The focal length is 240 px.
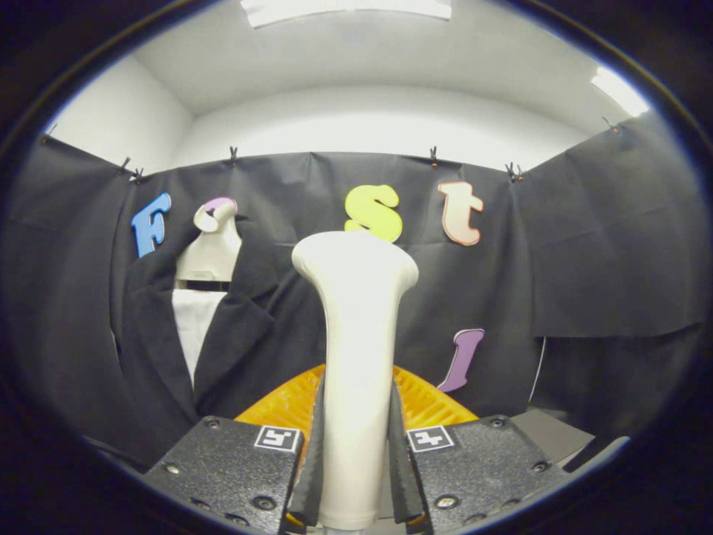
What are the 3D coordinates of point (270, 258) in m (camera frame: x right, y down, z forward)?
(-0.110, -0.013, 0.295)

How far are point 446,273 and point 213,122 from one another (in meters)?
1.39

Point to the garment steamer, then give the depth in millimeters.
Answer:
(355, 348), 111 millimeters

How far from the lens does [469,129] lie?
87.1cm

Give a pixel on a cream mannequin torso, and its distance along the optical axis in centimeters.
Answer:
(210,248), 29.8 centimeters

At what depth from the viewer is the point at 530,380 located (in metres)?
0.66

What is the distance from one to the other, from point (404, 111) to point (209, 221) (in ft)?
3.44

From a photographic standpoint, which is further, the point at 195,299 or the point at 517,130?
the point at 517,130

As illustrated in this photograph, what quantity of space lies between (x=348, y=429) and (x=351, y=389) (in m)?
0.02

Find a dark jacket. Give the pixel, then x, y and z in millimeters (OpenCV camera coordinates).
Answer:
[175,348], at (-241, 122, 230)

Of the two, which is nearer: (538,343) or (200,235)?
(200,235)

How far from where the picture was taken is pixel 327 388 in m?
0.10

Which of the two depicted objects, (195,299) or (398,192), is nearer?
(195,299)

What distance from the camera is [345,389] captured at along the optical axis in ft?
0.33

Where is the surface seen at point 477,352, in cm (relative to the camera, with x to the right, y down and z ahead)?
(44.2, 35.7, 74.6)

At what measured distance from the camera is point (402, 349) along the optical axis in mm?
707

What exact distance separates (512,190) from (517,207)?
0.323 ft

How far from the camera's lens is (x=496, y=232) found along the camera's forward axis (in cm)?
79.7

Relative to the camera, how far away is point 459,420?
70mm

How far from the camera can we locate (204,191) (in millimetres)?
741
